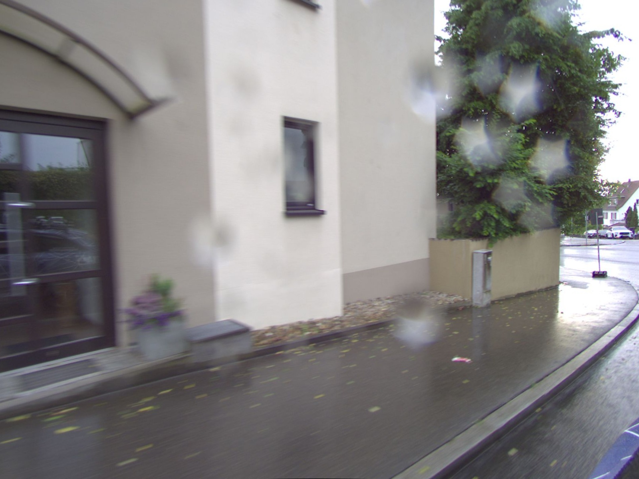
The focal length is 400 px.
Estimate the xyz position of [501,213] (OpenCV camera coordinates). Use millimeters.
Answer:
(3872, -529, 8424)

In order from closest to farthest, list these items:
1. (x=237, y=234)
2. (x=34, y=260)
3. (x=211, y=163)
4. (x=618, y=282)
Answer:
(x=34, y=260) < (x=211, y=163) < (x=237, y=234) < (x=618, y=282)

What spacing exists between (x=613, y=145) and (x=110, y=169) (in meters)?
13.7

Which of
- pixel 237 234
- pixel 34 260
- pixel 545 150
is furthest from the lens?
pixel 545 150

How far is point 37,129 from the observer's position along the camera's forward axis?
3.47 metres

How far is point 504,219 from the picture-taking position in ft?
27.1

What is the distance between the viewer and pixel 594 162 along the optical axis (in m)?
10.6

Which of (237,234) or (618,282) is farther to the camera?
(618,282)

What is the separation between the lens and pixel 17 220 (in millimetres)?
3287

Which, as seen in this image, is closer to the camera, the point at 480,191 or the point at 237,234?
the point at 237,234

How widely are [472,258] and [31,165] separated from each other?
7.27m

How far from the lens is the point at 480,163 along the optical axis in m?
7.97

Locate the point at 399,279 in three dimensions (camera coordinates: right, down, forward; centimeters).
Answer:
(160, 76, 789)

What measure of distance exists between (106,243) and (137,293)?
559 millimetres

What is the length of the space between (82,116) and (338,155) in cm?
335

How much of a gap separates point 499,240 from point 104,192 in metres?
7.89

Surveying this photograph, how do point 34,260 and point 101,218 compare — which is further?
point 101,218

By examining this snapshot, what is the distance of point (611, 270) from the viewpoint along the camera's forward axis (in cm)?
1572

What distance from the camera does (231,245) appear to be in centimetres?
473

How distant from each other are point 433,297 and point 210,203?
16.8ft

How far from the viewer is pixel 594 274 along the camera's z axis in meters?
16.3

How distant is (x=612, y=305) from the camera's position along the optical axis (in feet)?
26.7

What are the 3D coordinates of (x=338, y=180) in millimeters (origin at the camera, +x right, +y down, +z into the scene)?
(288, -850, 5914)
